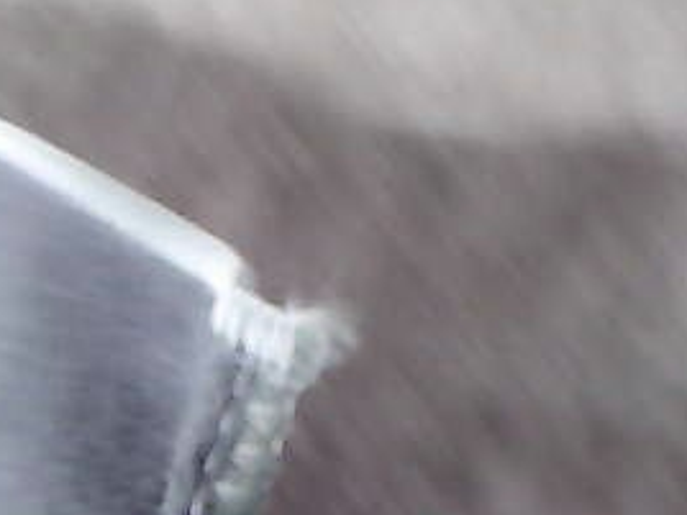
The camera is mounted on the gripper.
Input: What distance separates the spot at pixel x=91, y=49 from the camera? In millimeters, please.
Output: approximately 234 mm
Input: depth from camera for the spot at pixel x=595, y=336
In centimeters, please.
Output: approximately 15.8 cm
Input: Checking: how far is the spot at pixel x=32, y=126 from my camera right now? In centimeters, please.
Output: approximately 24.1 cm
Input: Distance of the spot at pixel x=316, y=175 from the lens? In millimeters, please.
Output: approximately 191 mm
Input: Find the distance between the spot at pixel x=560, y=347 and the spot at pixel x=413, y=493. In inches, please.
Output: approximately 1.2 in
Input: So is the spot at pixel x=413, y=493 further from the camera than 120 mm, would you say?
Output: yes
